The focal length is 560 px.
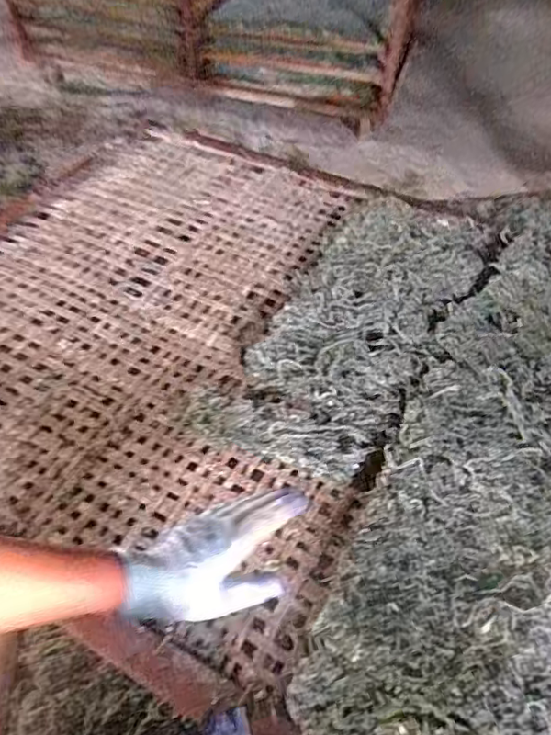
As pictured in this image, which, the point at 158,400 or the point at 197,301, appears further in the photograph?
the point at 197,301

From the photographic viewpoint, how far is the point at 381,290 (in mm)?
782

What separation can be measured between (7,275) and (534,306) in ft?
2.475

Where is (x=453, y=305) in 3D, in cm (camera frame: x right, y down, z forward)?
(23.9, -8.3, 75.3)

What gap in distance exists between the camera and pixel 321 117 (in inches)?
101.45

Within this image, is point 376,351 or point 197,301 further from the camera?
point 197,301

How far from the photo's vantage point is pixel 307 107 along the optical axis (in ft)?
8.415

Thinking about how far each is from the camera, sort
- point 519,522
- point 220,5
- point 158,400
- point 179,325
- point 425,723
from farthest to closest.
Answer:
point 220,5
point 179,325
point 158,400
point 519,522
point 425,723

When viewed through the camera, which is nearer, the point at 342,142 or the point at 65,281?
the point at 65,281

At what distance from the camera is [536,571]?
551mm

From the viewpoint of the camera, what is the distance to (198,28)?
2.534 metres

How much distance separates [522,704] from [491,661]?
0.039 meters

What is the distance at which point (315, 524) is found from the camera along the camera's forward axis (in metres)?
0.594

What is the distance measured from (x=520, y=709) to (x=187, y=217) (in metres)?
0.790

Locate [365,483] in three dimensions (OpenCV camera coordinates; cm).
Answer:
(9.7, 12.6, 60.5)

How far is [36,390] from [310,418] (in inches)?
13.82

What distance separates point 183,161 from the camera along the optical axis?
3.416 ft

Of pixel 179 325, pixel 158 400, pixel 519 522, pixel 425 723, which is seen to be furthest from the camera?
pixel 179 325

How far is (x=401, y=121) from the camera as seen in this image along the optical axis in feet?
8.477

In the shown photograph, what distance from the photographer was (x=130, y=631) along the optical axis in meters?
0.539

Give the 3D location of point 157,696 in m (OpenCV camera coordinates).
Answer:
(-0.109, 0.304, 0.516)

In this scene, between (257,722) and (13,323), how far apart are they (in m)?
0.580

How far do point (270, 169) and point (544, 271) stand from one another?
50.4cm
